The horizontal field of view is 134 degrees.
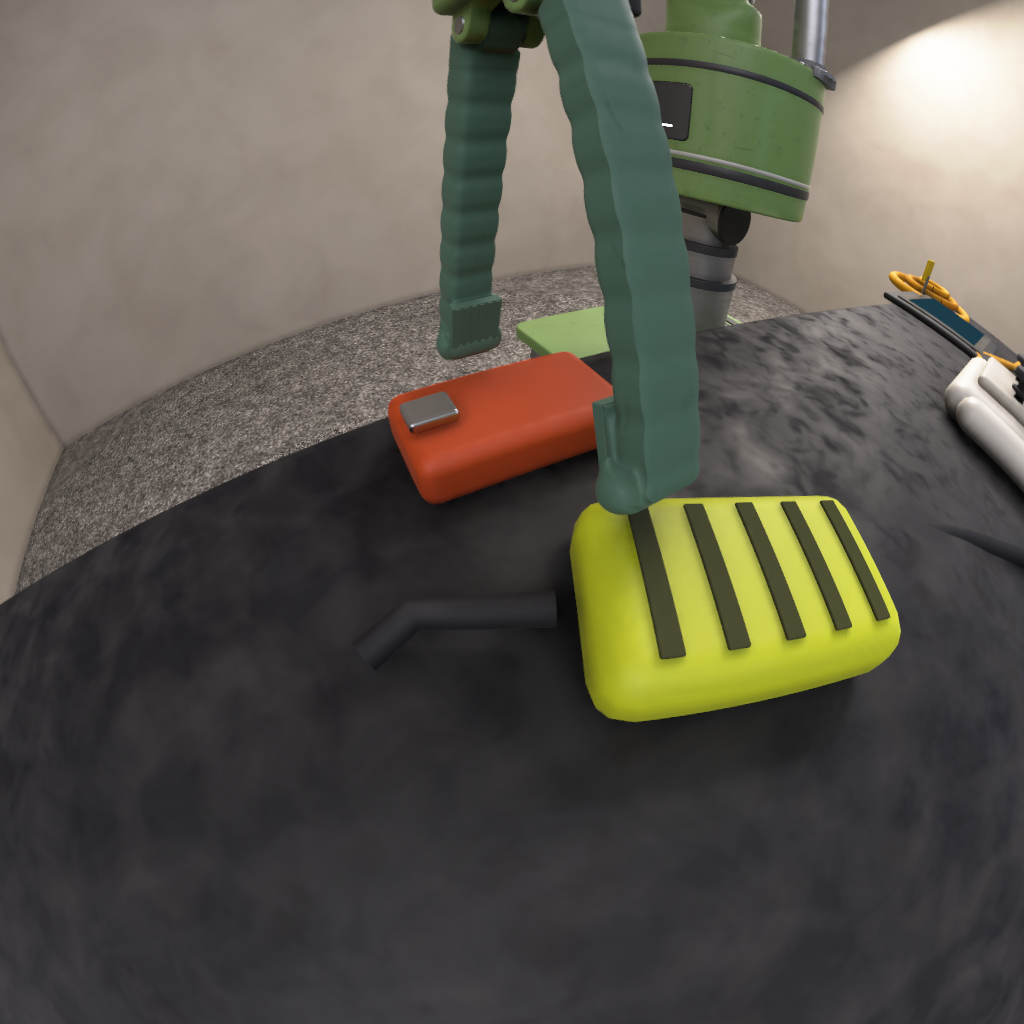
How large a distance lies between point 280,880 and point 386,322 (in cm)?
234.6

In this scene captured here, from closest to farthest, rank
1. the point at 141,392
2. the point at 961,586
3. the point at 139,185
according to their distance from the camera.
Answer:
the point at 961,586, the point at 139,185, the point at 141,392

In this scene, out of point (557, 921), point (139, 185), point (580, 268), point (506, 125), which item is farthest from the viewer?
point (580, 268)

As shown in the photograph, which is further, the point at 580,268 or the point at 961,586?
the point at 580,268

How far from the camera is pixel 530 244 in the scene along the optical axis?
7.821 ft

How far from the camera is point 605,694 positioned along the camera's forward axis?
14.4 centimetres

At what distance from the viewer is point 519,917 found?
113 mm

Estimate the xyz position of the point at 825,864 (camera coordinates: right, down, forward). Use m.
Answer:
(0.136, 0.153, 0.109)

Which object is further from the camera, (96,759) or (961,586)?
(961,586)

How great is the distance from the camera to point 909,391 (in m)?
0.36

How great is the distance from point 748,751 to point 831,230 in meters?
3.30

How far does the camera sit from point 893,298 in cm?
62.5

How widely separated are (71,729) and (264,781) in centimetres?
14.9

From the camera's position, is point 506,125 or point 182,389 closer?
point 506,125

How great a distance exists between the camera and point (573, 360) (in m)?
0.28

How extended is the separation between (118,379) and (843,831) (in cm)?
285.5

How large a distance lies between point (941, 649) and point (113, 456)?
2569 mm

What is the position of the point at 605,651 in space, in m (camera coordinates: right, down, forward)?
(0.033, 0.050, 0.148)

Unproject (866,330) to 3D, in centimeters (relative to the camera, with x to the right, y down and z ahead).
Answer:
(54.8, -28.1, 47.7)

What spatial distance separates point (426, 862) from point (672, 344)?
205 millimetres

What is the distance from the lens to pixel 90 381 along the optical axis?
149.7cm

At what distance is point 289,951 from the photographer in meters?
0.09

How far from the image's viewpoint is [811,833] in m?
0.12
